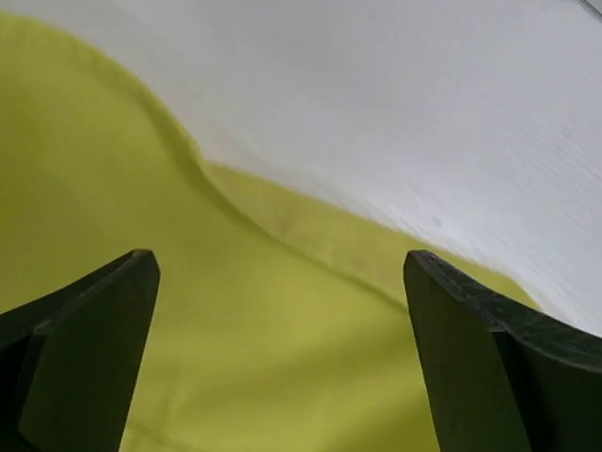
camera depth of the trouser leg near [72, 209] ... 256 millimeters
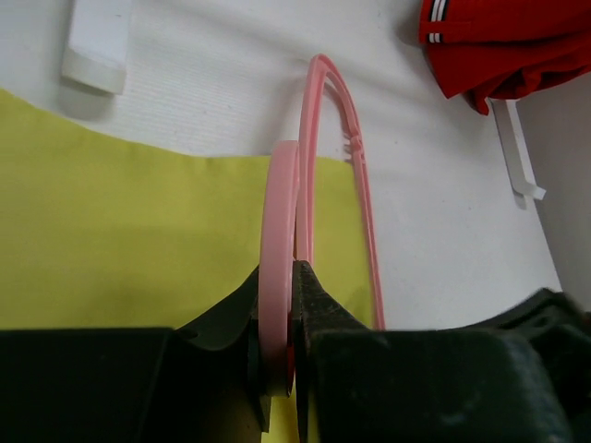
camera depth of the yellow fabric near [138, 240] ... 184 millimeters
